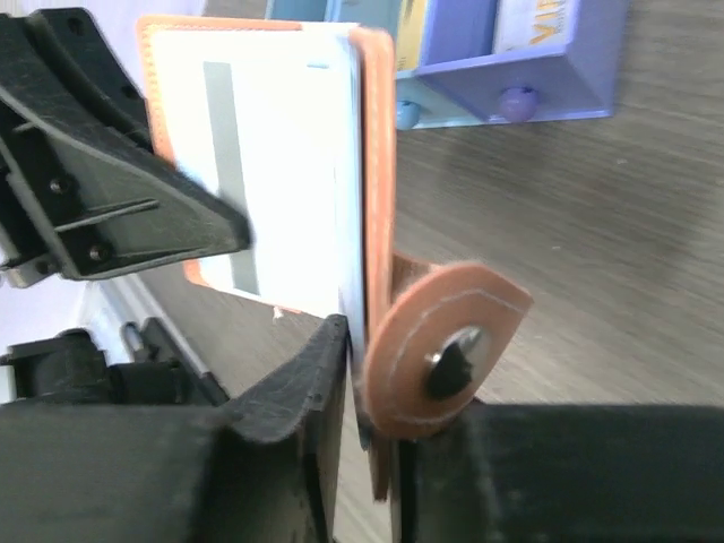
pixel (87, 171) observed depth (inches) ... 7.5
camera depth of pixel (403, 57) (inches) ... 12.7
pixel (403, 57) to pixel (58, 137) straight line (inches) ... 8.7
spatial distance pixel (630, 78) to pixel (41, 394) (inches) ... 18.3
proximity winner pixel (451, 46) vs pixel (41, 394) ... pixel (451, 46)
depth of pixel (109, 123) (inches) ... 7.6
extra depth of pixel (630, 78) over pixel (58, 137) (inches) ... 2.7
measured distance pixel (451, 46) to pixel (109, 123) (inches) ... 6.7
